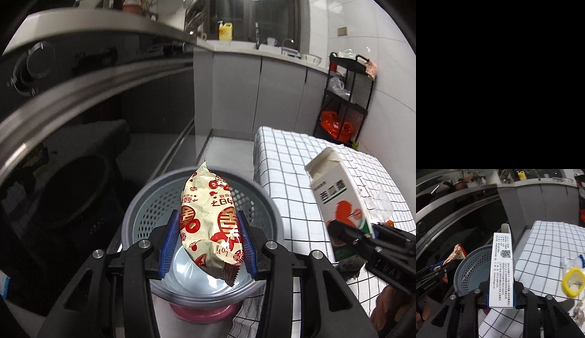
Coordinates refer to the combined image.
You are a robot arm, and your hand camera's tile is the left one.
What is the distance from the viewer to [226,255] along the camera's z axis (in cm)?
8.7

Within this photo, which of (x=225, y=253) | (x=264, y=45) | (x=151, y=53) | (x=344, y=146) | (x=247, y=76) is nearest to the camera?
(x=225, y=253)

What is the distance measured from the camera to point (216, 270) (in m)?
0.089

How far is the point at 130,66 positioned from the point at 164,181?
253 mm

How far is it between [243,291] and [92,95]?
0.358m

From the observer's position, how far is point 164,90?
0.412 meters

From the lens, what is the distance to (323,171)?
146 millimetres

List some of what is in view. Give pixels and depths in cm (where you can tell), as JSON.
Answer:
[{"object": "black shelf rack", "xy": [343, 103]}, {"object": "grey perforated bin", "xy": [146, 208], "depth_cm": 29.1}]

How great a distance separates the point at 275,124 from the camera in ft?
3.852

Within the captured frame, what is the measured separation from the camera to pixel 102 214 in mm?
259

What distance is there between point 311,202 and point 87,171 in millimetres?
443

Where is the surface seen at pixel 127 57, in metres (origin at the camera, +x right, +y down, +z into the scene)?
(-0.159, -0.228, 0.220)

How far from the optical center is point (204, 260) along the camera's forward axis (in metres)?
0.091

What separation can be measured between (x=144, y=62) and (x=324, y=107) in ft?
4.219

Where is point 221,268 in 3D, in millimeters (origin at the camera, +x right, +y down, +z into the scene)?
(8, 58, 87)

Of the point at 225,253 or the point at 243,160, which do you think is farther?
the point at 243,160

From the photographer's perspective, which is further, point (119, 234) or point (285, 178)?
point (285, 178)

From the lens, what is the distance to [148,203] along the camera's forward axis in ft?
0.974
